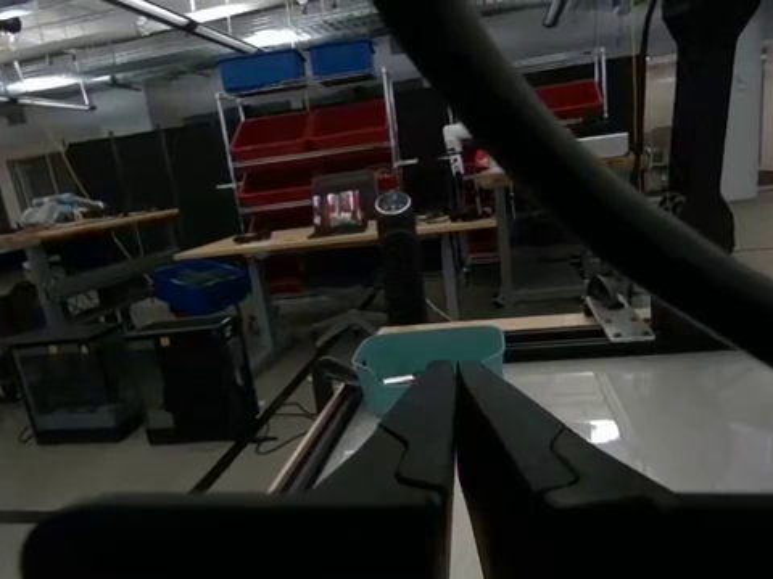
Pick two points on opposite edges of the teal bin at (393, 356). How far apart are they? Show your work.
Physical size ≈ 16.6 cm
Edges: (361, 381), (503, 334)
Size in the image = √((503 − 361)² + (381 − 334)²) = 150 px
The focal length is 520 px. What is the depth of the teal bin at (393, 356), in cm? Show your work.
Depth = focal length × physical size ÷ size in the image = 520 × 16.6 ÷ 150 = 57.5 cm
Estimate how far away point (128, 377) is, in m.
2.609
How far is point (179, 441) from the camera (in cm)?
240.0
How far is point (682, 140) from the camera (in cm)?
52.9
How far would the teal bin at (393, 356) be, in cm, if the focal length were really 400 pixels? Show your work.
Depth = focal length × physical size ÷ size in the image = 400 × 16.6 ÷ 150 = 44.3 cm
